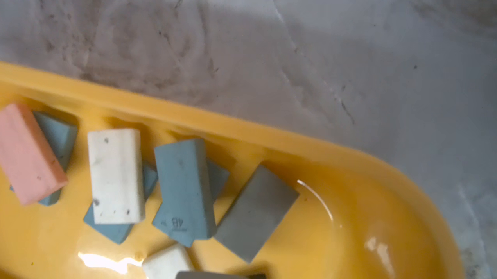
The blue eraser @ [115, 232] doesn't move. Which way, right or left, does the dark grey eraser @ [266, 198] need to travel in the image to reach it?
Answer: left
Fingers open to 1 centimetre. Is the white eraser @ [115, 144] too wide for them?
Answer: yes
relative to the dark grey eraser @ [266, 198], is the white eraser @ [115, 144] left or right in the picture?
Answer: left
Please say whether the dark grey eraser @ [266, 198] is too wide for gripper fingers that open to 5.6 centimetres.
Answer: no
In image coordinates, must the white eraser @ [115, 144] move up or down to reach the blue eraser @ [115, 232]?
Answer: down
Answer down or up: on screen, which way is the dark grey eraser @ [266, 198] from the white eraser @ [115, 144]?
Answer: down
